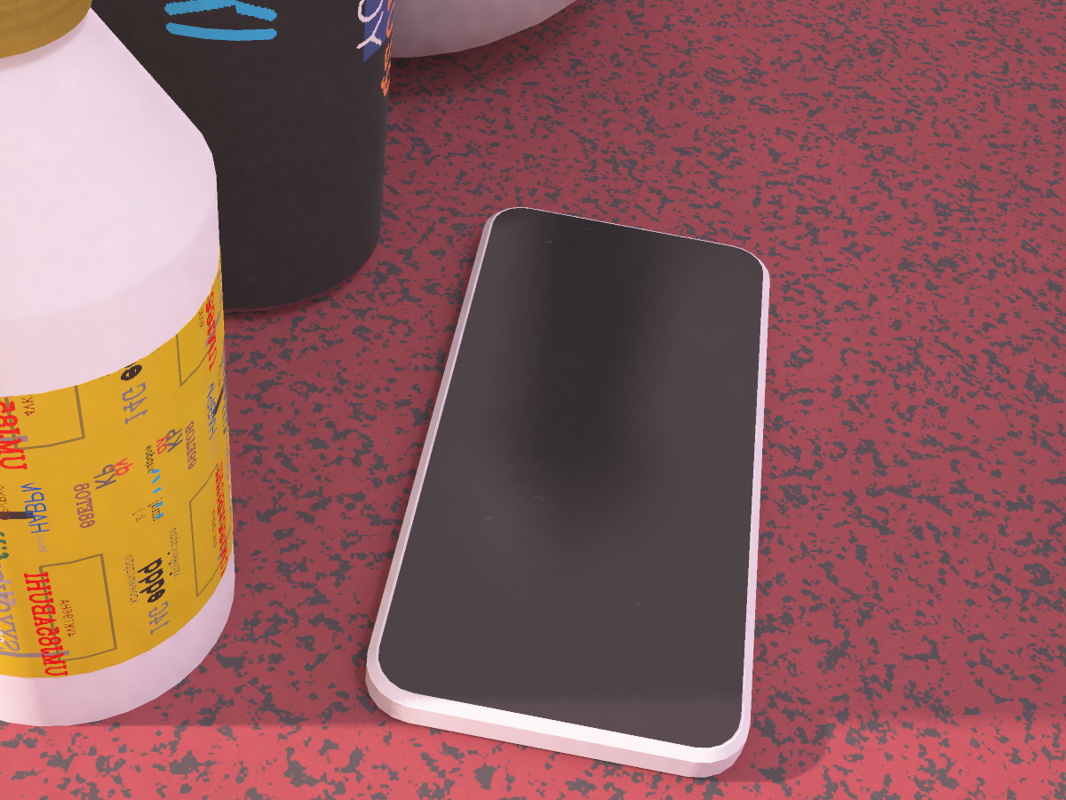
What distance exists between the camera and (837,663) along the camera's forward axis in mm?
276

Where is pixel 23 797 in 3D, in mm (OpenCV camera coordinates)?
(-84, 66, 238)

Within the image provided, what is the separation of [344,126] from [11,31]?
5.09 inches

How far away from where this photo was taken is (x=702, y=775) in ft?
0.83

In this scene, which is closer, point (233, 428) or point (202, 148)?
point (202, 148)

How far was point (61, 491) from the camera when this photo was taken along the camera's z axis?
20.6 cm

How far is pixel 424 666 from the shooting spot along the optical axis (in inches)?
10.03

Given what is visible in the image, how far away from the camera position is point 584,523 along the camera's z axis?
0.28 meters

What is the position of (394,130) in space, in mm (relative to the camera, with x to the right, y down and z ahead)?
(-36, -71, 379)

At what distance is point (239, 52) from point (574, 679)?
0.13 metres

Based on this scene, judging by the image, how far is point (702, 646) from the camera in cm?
26.5

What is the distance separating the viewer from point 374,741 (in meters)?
0.25

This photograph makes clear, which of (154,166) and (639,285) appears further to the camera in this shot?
(639,285)

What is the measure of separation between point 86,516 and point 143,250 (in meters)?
0.05

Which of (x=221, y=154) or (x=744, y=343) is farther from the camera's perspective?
(x=744, y=343)

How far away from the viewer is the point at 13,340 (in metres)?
0.18

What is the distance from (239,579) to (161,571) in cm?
4.3
